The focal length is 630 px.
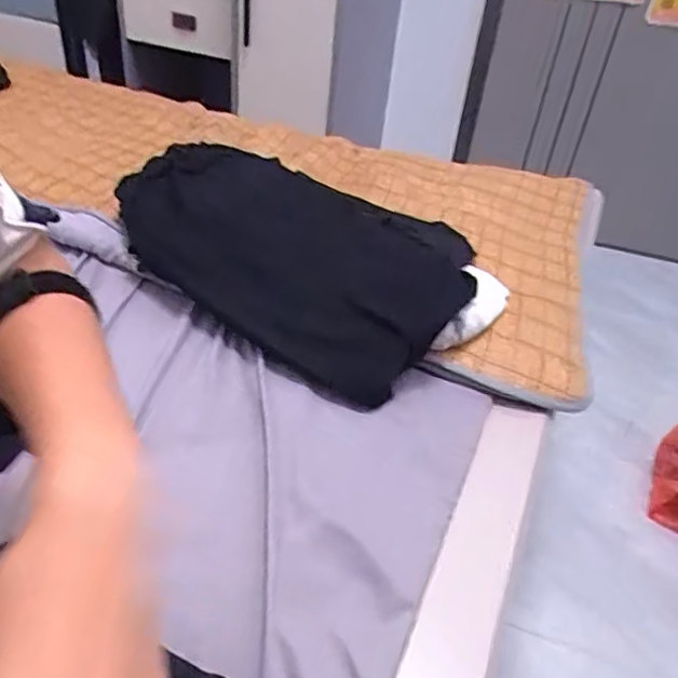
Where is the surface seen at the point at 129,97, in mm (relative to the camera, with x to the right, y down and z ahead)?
(-424, -487, 1266)

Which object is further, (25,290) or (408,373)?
(408,373)

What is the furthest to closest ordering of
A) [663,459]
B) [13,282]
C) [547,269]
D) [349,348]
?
[663,459] > [547,269] > [349,348] > [13,282]

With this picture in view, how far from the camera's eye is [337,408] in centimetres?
62.3

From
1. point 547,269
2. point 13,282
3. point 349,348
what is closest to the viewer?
point 13,282

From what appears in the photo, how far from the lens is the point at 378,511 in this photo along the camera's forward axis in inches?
20.43

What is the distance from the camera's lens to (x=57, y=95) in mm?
1232

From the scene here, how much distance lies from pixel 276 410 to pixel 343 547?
161 mm

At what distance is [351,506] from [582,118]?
2.522 m

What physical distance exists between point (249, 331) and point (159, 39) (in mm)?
1384

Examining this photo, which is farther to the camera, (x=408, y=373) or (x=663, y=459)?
(x=663, y=459)

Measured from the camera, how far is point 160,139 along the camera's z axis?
44.53 inches

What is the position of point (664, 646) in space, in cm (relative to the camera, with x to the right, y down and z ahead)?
(54.4, 51.3, 104.9)

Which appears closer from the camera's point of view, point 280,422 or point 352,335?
point 280,422

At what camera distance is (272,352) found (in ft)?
2.174

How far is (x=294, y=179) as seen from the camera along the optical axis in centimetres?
84.3

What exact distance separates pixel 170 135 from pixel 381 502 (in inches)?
35.63

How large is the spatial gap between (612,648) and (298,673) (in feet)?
2.704

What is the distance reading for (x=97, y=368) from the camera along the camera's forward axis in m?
0.334

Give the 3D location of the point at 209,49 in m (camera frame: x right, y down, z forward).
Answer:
(-0.338, -0.761, 1.646)

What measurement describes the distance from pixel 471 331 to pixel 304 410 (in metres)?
0.216

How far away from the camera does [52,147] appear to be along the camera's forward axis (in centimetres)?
103.7

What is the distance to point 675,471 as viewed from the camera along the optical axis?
3.870ft
